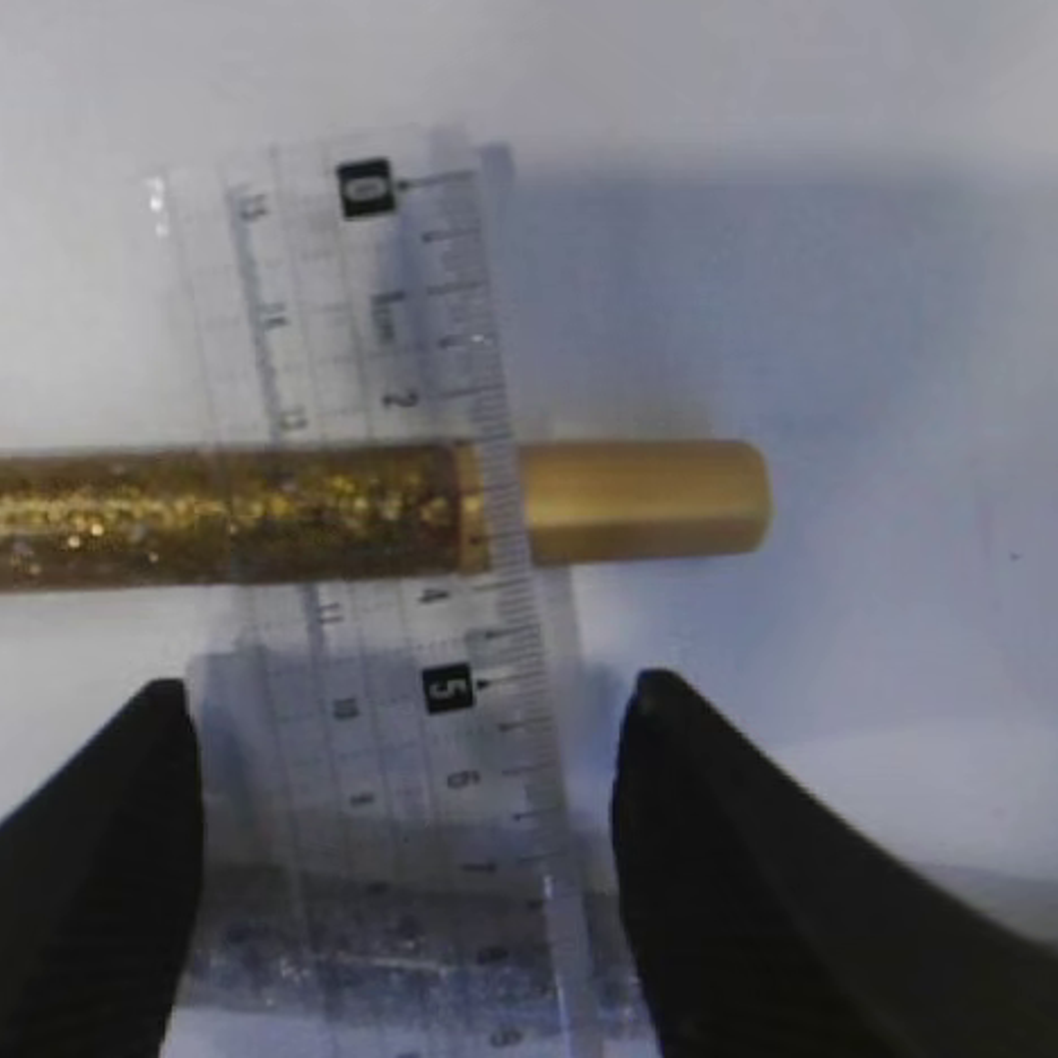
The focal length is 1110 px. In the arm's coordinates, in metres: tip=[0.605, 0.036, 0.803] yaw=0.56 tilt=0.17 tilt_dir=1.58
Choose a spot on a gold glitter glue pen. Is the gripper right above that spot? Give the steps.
Gold glitter glue pen: at (98, 523)
Spot straight below the gripper: (398, 673)
Offset right in the image ≈ -0.031 m
Offset up in the image ≈ 0.022 m
Image right, in the arm's axes = (cos(yaw), sin(yaw)) = (cos(0.56), sin(0.56)) = (0.847, 0.531)
Image up, in the arm's axes = (-sin(yaw), cos(yaw)) = (-0.531, 0.847)
Move = offset right × image right + offset up × image up = -0.031 × (0.847, 0.531) + 0.022 × (-0.531, 0.847) = (-0.038, 0.002) m
Goal = tip + move = (0.605, 0.036) + (-0.038, 0.002) = (0.567, 0.038) m
Distance to move = √((-0.038)² + 0.002²) = 0.038 m
Lined up (within 0.02 m)? 0.038 ≥ 0.02, so no
